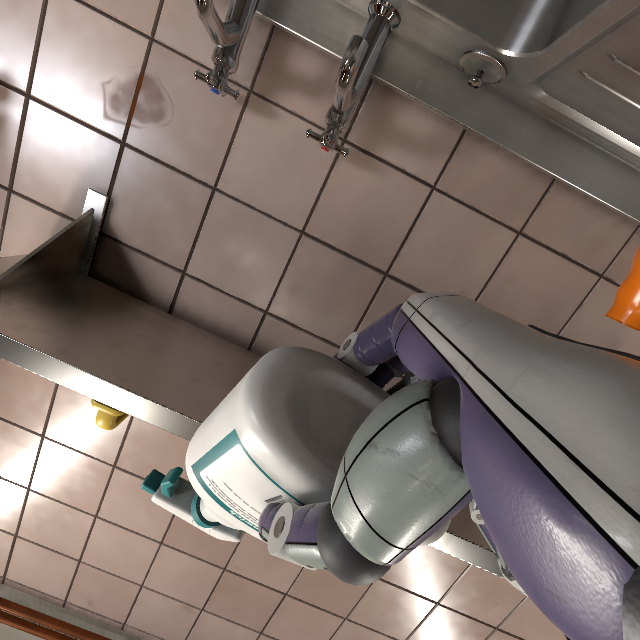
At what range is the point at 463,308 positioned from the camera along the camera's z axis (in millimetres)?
101

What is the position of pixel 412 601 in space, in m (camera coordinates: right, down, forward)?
(0.227, 0.692, 0.849)

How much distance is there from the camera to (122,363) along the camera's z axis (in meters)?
0.474

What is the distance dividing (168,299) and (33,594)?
3.089 ft

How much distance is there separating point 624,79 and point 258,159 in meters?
0.484

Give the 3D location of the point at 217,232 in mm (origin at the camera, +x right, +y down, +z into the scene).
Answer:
(-184, -157, 619)

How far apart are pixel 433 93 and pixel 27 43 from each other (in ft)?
2.119

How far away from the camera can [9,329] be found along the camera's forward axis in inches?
17.11

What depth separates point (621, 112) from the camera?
0.441 m

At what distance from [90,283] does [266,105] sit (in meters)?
0.440

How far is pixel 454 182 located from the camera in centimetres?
57.3

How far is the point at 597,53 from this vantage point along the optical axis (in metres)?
0.371

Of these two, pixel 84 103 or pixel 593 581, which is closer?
pixel 593 581

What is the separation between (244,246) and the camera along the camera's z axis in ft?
2.046

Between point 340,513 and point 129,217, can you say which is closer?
point 340,513

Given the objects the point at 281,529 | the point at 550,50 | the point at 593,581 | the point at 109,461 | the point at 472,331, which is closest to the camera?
the point at 593,581

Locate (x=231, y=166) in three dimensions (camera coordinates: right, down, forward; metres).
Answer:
(-0.150, -0.260, 0.586)

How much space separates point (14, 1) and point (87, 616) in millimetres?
1363

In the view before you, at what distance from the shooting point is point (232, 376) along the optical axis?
569mm

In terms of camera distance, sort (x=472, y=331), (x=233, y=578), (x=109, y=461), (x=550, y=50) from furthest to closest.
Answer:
1. (x=233, y=578)
2. (x=109, y=461)
3. (x=550, y=50)
4. (x=472, y=331)

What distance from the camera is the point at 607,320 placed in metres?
0.624

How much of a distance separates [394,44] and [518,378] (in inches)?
24.14
